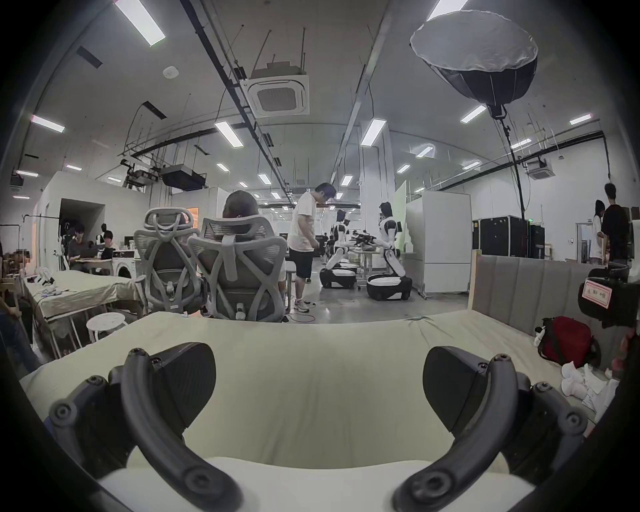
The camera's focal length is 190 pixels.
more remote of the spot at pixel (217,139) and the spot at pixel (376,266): the spot at pixel (217,139)
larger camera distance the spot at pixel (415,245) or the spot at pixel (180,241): the spot at pixel (415,245)
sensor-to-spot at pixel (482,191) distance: 16.3 ft
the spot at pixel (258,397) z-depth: 1.3 ft
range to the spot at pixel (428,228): 8.8 ft
